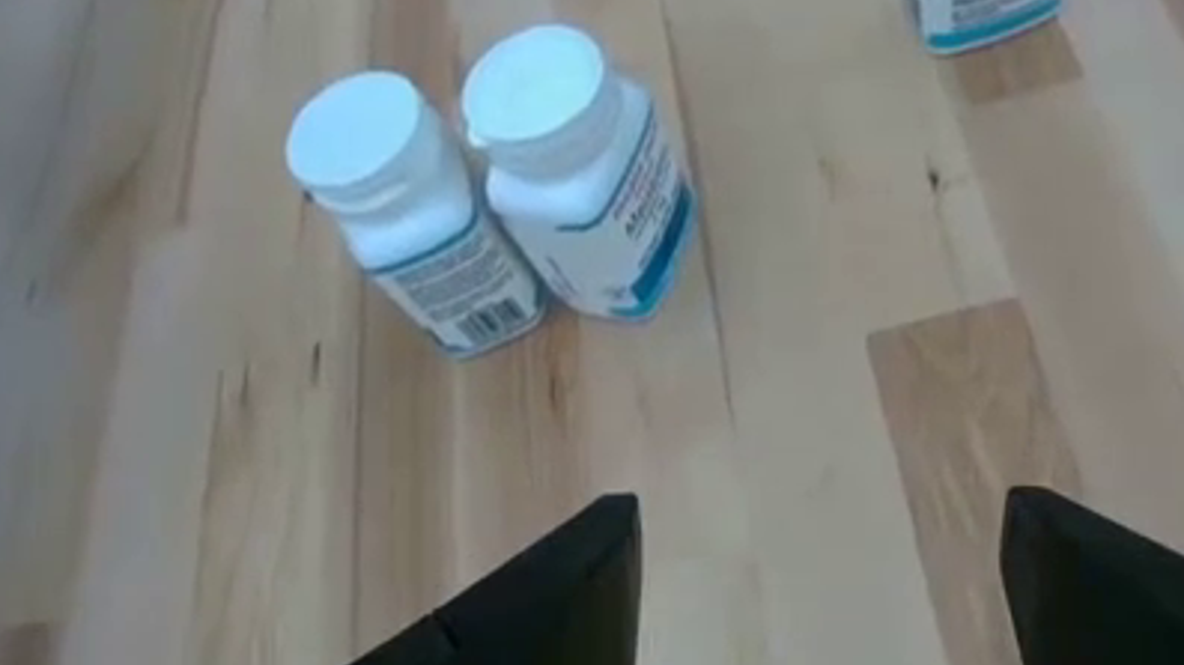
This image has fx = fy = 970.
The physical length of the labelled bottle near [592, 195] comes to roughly 91 mm.
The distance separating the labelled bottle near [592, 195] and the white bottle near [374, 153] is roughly 56 mm.
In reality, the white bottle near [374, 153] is 39 mm wide.
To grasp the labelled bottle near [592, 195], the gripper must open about 53 mm.
